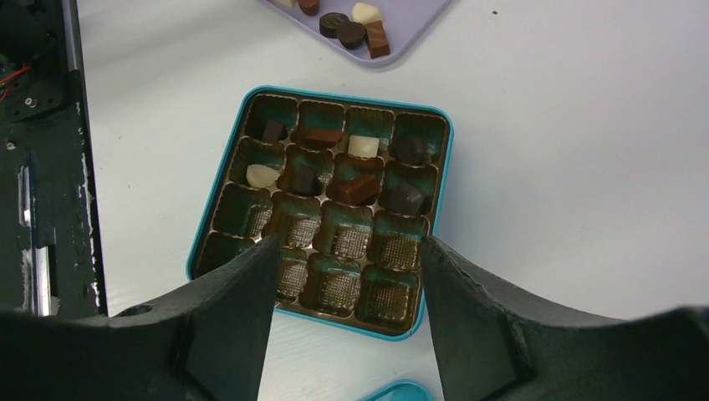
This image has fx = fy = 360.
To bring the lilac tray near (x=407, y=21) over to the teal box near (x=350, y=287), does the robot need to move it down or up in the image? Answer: down
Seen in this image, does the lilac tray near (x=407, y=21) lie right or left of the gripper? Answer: right
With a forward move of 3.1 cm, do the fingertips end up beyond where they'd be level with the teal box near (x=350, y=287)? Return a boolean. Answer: false
